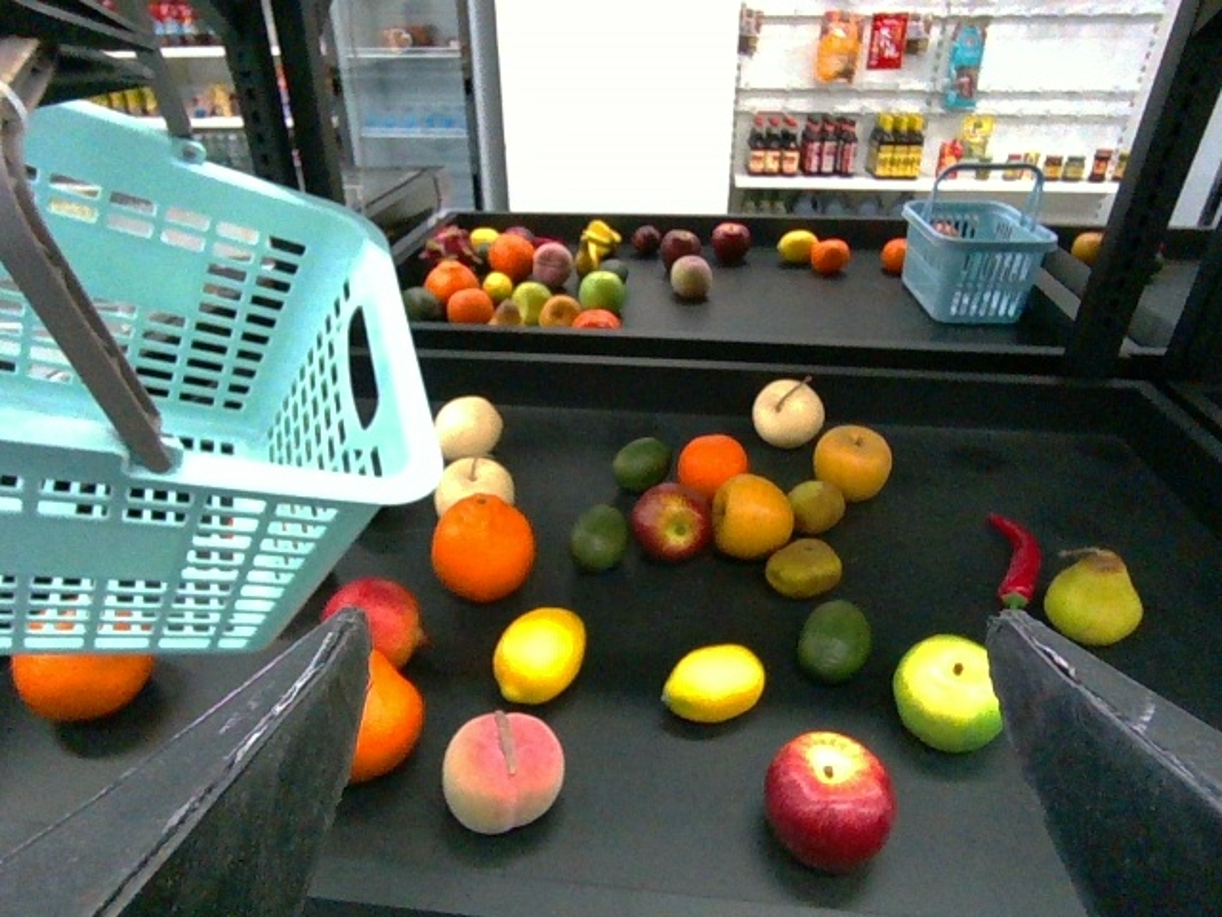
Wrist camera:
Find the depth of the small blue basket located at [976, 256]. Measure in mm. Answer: 1498 mm.
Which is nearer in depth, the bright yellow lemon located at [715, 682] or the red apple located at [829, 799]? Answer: The red apple.
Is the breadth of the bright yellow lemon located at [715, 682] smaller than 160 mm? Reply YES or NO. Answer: YES.
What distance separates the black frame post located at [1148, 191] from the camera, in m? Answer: 0.977 m.
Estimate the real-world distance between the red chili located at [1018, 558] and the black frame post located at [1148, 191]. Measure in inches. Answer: 21.9 in.
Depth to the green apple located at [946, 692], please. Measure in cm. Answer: 57.7 cm.
